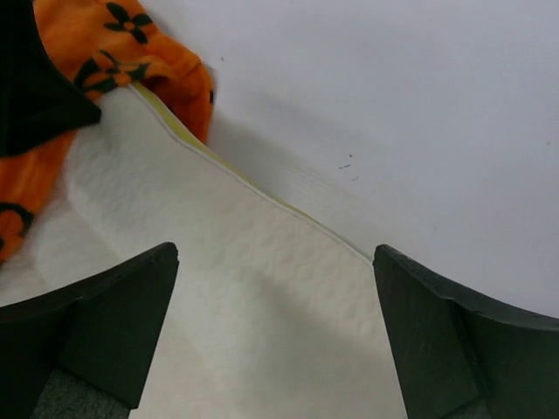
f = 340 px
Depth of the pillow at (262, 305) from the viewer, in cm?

22.5 cm

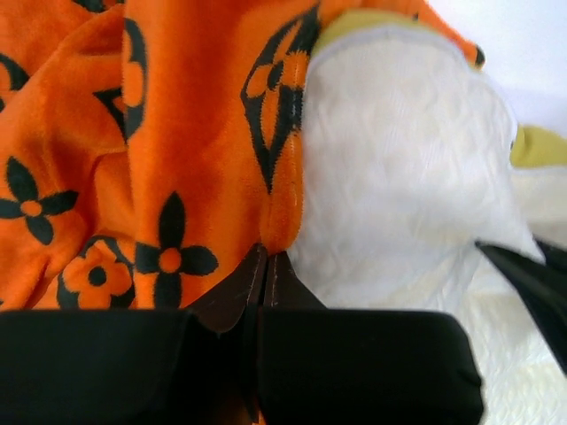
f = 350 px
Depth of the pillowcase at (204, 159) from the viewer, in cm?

15.4 cm

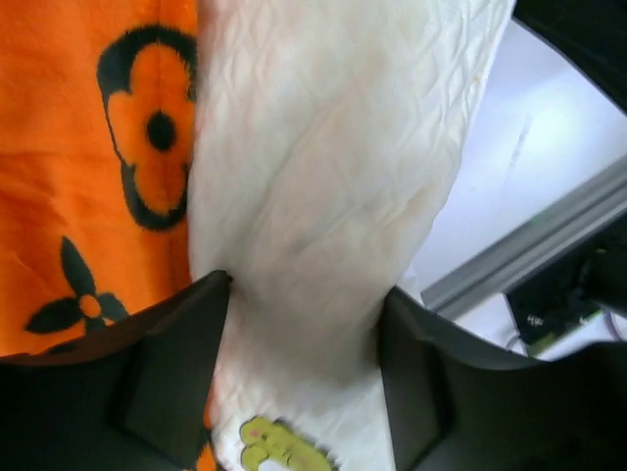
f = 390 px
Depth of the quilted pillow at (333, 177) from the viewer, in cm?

14.2 cm

